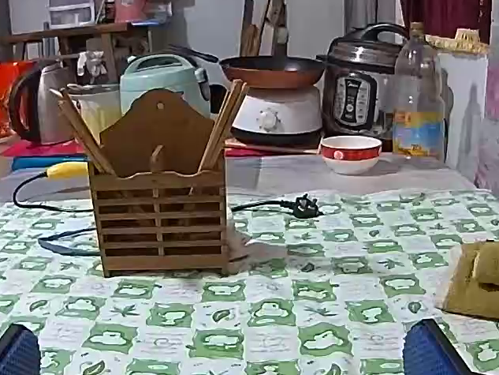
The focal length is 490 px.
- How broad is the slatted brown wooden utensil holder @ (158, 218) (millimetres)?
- 143 millimetres
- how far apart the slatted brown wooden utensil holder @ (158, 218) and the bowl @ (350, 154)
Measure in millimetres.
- 488 millimetres
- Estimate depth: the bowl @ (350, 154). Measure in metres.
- 0.880 metres
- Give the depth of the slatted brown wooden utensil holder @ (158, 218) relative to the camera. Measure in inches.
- 20.2 inches
